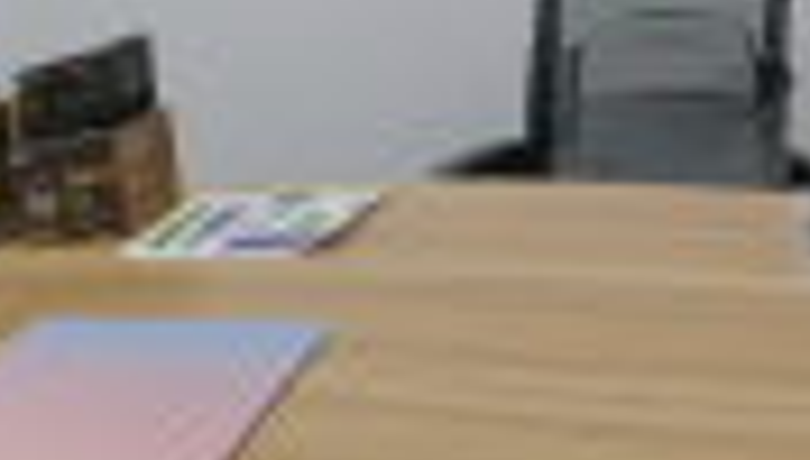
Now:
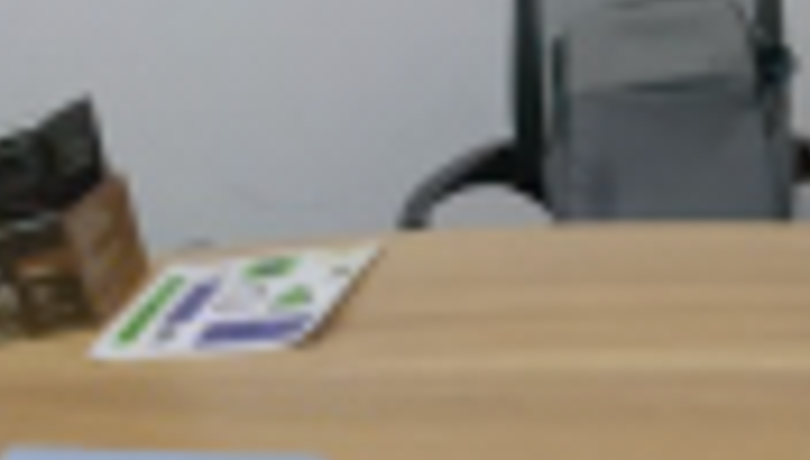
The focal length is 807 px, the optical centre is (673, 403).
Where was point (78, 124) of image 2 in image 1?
[133, 54]
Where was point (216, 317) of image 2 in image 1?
[239, 232]
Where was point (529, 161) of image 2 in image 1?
[539, 154]
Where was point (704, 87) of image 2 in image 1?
[709, 99]
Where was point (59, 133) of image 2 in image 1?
[116, 60]
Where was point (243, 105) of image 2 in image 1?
[273, 94]
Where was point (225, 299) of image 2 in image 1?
[249, 219]
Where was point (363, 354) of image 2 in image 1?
[368, 259]
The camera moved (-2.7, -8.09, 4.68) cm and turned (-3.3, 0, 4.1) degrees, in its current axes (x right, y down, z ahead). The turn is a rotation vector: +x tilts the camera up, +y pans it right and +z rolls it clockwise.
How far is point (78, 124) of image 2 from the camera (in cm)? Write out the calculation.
Same point in image 1: (133, 54)
Lens distortion: too large to triangulate
Depth ≈ 45.6 cm
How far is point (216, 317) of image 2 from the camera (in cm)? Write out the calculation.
Same point in image 1: (239, 232)
Lens distortion: too large to triangulate
Depth ≈ 50.0 cm
